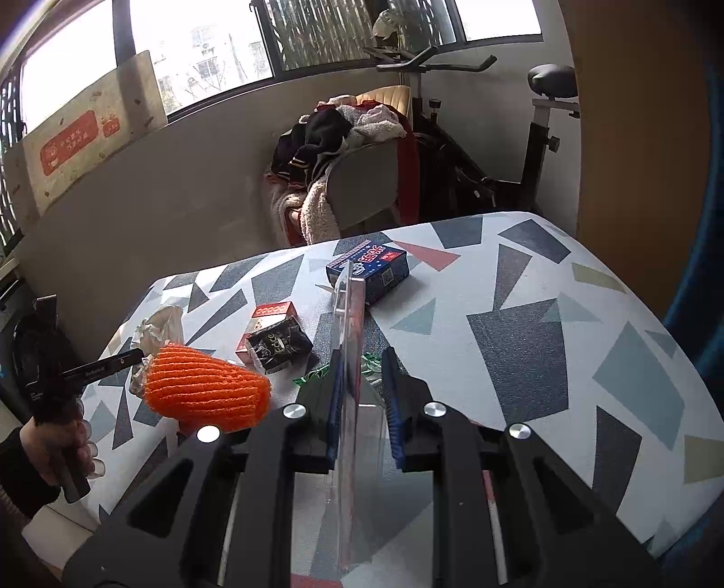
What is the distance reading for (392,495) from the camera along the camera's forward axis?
0.544ft

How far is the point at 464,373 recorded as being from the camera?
24.1 cm

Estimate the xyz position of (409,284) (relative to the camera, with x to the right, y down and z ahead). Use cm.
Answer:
(6.3, -0.8, 37.3)

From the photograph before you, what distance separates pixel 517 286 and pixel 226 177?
47.60 inches

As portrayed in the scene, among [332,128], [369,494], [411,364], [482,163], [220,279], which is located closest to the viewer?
[369,494]

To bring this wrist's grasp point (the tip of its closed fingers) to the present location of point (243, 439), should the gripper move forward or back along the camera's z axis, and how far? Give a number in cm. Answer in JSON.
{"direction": "back", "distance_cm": 5.8}

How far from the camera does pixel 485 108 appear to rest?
0.96m

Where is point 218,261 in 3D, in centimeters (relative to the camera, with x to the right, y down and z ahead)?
(-69.6, -13.7, 122.2)

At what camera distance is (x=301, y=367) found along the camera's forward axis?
29.8 centimetres

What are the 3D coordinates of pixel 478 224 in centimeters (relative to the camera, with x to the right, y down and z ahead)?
(21.3, -12.1, 47.0)

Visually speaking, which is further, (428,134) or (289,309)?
(428,134)

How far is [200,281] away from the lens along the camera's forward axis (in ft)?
1.83

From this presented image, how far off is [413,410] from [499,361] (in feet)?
0.66

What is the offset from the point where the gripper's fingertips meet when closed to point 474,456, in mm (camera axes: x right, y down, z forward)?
(27, 6, -72)

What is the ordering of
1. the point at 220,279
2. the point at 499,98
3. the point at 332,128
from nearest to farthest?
the point at 220,279, the point at 332,128, the point at 499,98

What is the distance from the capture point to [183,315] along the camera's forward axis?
1.488 ft

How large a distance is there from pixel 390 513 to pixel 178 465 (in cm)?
17.2

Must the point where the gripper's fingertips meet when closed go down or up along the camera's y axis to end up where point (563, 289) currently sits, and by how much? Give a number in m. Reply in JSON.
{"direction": "up", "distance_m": 0.037}

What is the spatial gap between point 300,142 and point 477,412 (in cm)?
106.7

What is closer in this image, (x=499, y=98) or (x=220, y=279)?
(x=220, y=279)

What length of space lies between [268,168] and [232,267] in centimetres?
72.5

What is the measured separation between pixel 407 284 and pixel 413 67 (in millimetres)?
805

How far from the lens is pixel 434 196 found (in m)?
1.10

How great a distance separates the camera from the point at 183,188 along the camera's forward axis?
98.4 centimetres

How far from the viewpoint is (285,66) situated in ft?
3.50

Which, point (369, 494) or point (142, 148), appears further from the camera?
point (142, 148)

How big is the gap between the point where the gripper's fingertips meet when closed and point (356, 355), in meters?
0.02
